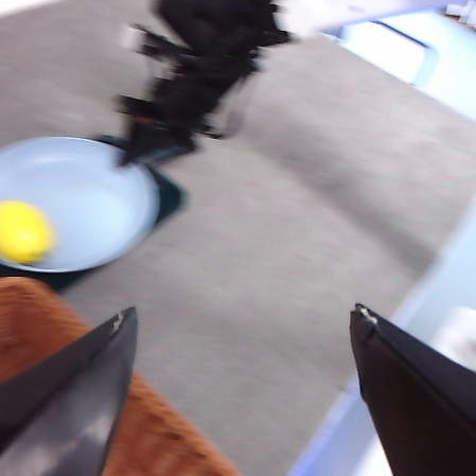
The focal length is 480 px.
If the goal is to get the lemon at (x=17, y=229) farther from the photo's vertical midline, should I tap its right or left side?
Right.
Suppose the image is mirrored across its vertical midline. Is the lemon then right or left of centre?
Right.
